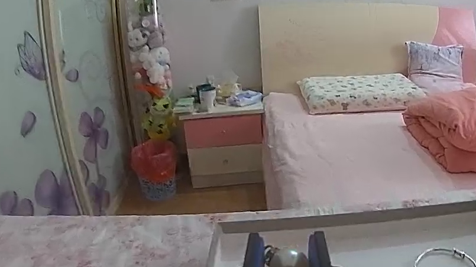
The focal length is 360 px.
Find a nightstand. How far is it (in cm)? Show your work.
Location: (223, 139)
Edge pixels: (220, 105), (227, 185)
Apparent span = sqrt((227 - 220)**2 + (185 - 105)**2) = 80 px
Physical span ~ 46.0 cm
Depth = focal length * physical span / apparent span = 360 * 46.0 / 80 = 207.0 cm
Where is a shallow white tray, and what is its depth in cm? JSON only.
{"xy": [375, 243], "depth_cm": 37.8}
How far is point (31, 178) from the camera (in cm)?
109.3
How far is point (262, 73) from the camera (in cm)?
221.0
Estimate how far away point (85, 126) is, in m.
1.546
